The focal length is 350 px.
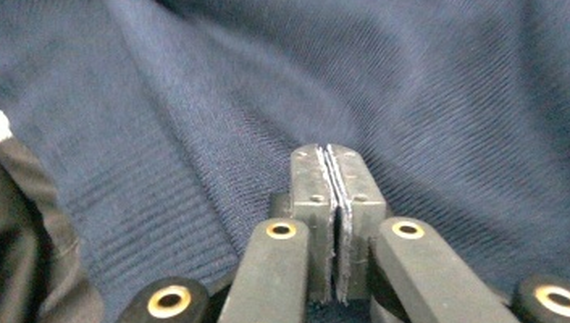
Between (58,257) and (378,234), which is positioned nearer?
(378,234)

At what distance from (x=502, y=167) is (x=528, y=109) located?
0.03 meters

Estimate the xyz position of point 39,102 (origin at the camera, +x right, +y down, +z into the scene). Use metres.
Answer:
(-0.123, -0.030, 0.176)

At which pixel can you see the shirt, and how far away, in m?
(475,60), 0.141 m

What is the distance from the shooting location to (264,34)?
169mm

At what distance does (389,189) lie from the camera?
0.397 ft

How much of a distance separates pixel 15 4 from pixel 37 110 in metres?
0.08

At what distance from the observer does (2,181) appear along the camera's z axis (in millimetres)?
279

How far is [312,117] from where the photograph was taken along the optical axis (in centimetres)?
14.9

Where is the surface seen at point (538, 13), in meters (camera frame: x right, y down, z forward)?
(0.106, -0.062, 0.141)

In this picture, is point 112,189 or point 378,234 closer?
point 378,234

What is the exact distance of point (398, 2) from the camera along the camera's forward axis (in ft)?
0.54

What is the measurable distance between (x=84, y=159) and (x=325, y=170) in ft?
0.36

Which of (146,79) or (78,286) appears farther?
(78,286)

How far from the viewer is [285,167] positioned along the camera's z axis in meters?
0.13

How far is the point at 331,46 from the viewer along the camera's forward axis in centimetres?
16.2

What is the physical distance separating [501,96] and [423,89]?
3.0cm

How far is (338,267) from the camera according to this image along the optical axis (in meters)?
0.09
